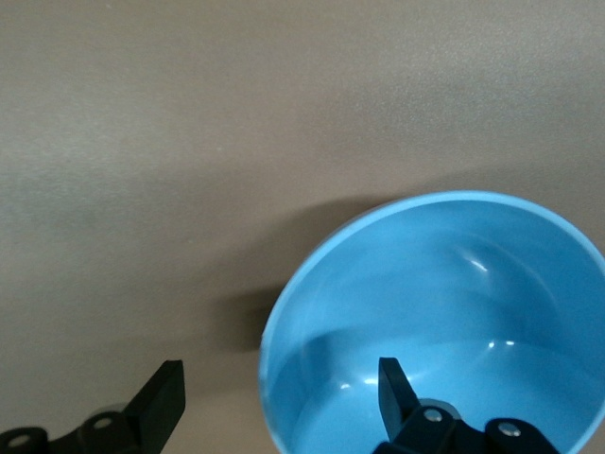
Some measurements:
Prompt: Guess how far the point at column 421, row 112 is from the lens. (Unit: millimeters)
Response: 162

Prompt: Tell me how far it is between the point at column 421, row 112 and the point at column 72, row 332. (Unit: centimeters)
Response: 19.8

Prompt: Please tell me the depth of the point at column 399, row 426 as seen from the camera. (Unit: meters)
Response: 0.114

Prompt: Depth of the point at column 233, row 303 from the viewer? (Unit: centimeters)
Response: 18.0

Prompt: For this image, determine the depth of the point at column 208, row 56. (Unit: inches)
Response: 6.0

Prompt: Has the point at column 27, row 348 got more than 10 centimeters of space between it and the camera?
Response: Yes.

